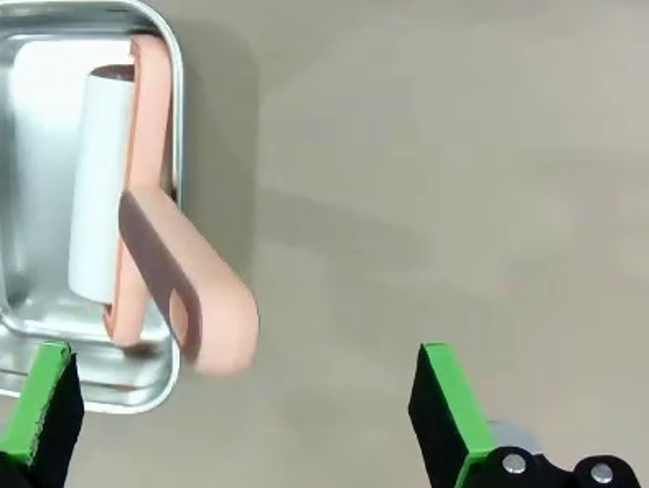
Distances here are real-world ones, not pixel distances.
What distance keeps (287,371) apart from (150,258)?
0.496 feet

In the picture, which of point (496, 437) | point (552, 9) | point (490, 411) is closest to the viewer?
point (496, 437)

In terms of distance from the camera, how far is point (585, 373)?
0.326m

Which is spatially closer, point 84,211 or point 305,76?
point 84,211

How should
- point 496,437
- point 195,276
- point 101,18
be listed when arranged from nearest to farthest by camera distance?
point 496,437
point 195,276
point 101,18

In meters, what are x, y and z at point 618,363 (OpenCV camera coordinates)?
(0.176, 0.072, 0.325)

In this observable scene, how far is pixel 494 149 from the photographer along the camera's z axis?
0.941 feet

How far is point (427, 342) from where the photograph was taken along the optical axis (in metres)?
0.315

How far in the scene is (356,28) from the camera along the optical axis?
10.58 inches

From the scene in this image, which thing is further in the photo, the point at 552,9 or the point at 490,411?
the point at 490,411

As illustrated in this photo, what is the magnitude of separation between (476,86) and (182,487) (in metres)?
0.283

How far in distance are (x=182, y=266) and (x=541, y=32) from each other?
8.40 inches

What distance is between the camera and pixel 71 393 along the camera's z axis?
0.122 metres

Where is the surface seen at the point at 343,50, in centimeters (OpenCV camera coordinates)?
(1.0, -9.0, 27.1)

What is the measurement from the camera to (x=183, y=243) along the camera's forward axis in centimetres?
17.5

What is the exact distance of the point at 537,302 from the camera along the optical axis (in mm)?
311

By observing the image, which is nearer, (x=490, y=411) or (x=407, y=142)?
(x=407, y=142)

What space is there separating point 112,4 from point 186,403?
0.215 metres

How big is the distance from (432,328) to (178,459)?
0.546ft

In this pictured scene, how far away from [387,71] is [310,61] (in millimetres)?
37

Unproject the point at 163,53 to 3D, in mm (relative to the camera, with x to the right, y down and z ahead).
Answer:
(-62, -74, 220)

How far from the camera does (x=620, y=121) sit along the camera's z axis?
28.5cm

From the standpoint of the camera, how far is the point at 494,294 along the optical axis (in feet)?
1.014
